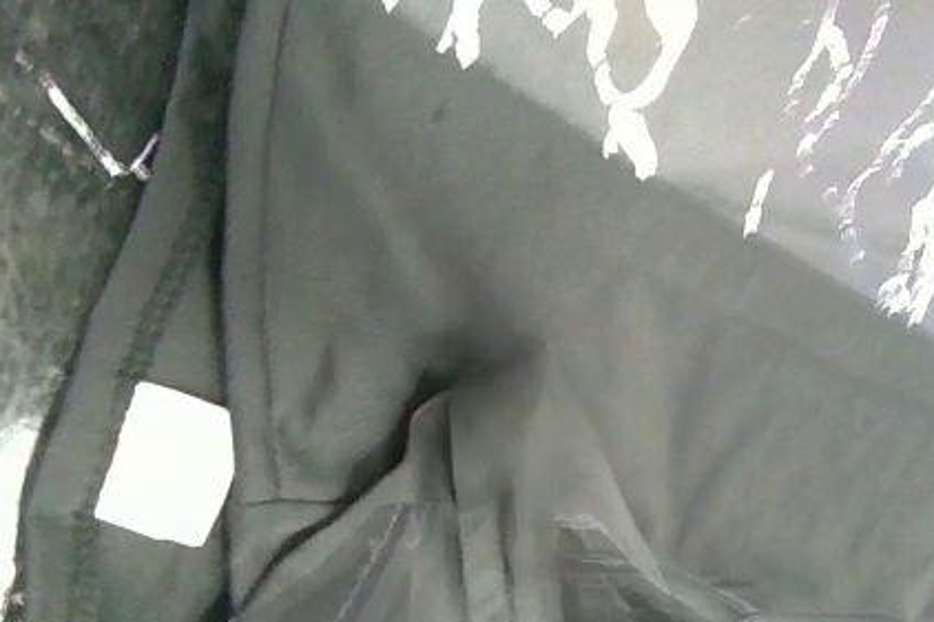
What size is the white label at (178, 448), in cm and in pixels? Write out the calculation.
Actual span ≈ 3.2 cm
Edges: (149, 537), (195, 398)
Span in pixels = sqrt((195 - 149)^2 + (537 - 398)^2) = 146 px
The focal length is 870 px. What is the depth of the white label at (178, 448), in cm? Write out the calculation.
Depth = focal length * actual span / span in pixels = 870 * 3.2 / 146 = 19.1 cm
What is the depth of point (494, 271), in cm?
20.2
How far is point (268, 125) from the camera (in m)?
0.165
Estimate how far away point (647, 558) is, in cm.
26.6
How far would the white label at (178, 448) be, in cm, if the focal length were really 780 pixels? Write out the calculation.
Depth = focal length * actual span / span in pixels = 780 * 3.2 / 146 = 17.1 cm
